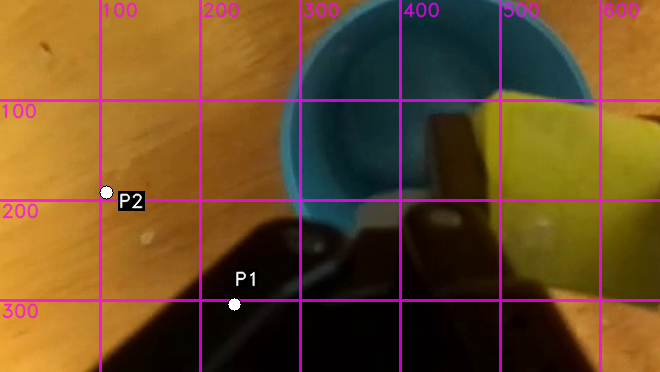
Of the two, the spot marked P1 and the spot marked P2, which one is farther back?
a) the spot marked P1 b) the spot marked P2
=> b)
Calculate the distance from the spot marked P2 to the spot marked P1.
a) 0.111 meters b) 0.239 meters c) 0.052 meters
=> b)
